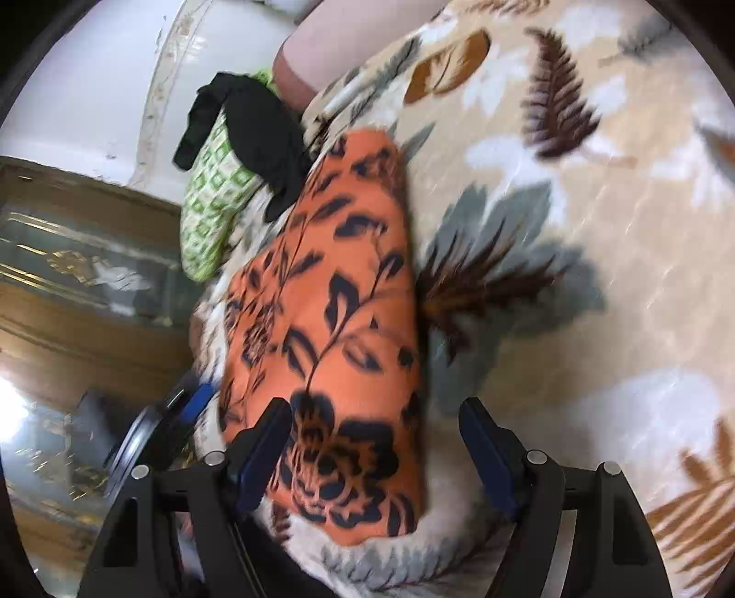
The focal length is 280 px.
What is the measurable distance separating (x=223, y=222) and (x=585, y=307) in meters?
0.66

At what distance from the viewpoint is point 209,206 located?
0.49 meters

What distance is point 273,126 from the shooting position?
0.39 meters

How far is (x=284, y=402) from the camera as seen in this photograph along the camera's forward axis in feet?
0.34

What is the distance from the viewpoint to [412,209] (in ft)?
0.63

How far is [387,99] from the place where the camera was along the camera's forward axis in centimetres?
27.6

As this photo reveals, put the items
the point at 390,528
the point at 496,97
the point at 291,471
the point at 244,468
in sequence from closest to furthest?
1. the point at 244,468
2. the point at 390,528
3. the point at 291,471
4. the point at 496,97

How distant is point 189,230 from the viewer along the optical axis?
540mm

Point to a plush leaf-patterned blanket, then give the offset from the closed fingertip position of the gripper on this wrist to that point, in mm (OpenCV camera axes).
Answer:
[574,276], offset (80, -55, -38)

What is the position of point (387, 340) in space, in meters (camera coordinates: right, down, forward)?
(0.006, 0.007, 0.124)

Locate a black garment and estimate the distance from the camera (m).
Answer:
[262, 134], 0.395 m

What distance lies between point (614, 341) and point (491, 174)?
121 millimetres

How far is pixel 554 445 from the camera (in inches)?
3.12

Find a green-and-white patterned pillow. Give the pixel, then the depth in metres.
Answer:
[209, 203], 0.487 metres

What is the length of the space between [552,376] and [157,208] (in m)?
1.42

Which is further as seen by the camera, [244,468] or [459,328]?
[459,328]

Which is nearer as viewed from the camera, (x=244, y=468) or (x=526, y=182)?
(x=244, y=468)

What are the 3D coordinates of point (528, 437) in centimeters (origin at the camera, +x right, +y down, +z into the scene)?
(5.8, 4.2, 8.8)

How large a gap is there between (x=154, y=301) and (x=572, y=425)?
1.28 metres

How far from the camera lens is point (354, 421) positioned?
0.11 meters
